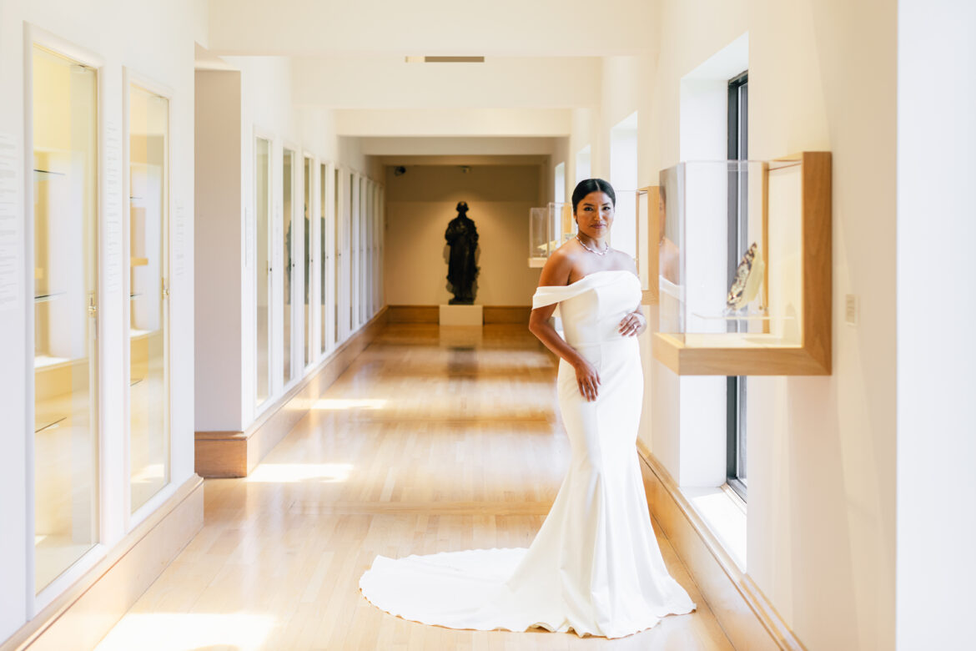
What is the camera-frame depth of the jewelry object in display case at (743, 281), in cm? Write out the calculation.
Edge pixels: (756, 242), (732, 311)
Physical size across the view ≈ 21.6 cm
Size in pixels = √((756 - 732)² + (311 - 242)²) = 73 px
Focal length ≈ 1050 px
Depth = focal length × physical size / size in pixels = 1050 × 21.6 / 73 = 310.7 cm
